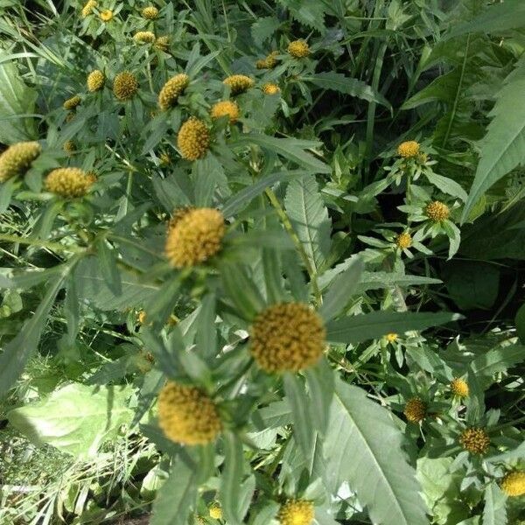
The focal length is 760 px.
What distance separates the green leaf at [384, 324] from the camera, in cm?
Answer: about 19.6 cm
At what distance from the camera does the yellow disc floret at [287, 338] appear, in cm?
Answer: about 17.6 cm
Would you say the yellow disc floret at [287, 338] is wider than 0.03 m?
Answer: no
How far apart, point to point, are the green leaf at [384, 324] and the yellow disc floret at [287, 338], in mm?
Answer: about 33 mm
